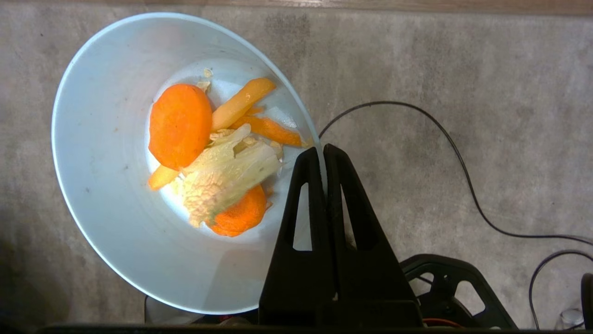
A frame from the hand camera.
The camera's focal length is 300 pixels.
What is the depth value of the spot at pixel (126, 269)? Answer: 13.3 centimeters
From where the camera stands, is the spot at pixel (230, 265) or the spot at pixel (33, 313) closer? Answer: the spot at pixel (230, 265)
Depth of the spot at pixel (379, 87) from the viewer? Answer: 71.3 centimeters
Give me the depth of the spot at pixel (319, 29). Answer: 69.1 centimeters
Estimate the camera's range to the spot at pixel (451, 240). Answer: 79.6 centimeters
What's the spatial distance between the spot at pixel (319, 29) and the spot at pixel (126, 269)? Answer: 67.9 centimeters
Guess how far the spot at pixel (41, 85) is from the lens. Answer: 75.4 centimeters
